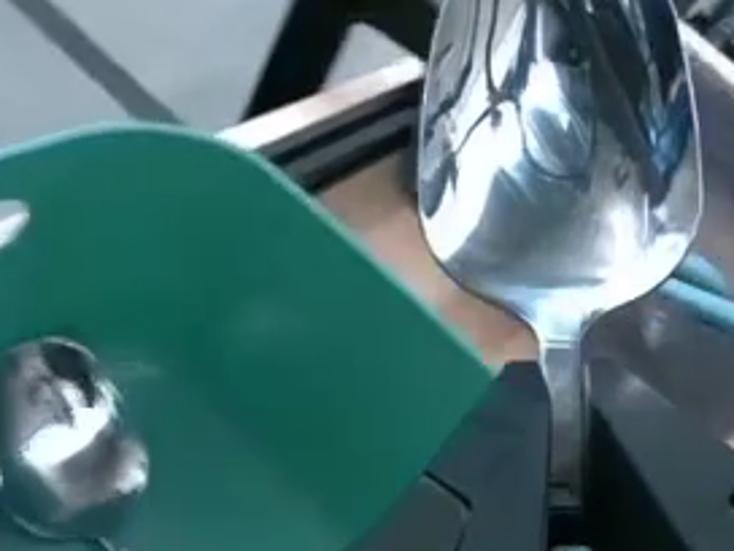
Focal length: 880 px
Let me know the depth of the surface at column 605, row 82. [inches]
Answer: The camera is separated from the surface at column 605, row 82 by 4.6in.
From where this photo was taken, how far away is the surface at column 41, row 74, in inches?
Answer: The estimated depth of the surface at column 41, row 74 from the camera is 61.8in.
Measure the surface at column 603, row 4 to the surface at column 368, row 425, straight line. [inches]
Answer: The distance of the surface at column 603, row 4 from the surface at column 368, row 425 is about 5.4in.
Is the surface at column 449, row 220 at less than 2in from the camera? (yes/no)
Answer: no
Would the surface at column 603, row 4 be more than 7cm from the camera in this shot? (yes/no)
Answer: yes
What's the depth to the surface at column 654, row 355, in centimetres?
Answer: In this image, the depth of the surface at column 654, row 355 is roughly 32.1cm.
